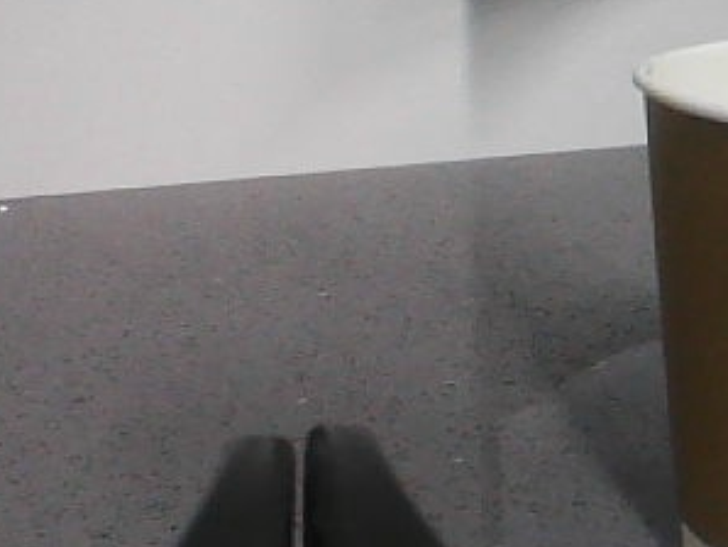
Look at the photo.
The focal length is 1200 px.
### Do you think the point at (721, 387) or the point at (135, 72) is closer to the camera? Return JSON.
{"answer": "point at (721, 387)"}

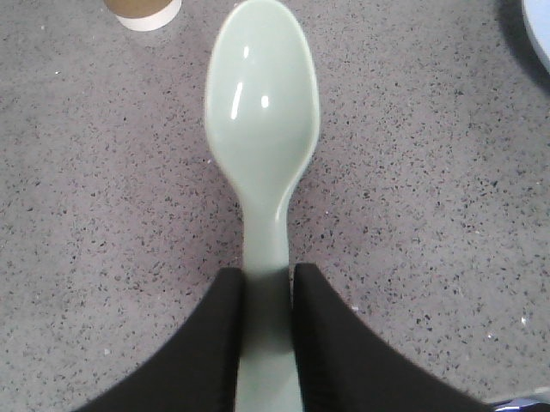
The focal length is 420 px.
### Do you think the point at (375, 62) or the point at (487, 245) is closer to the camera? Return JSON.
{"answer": "point at (487, 245)"}

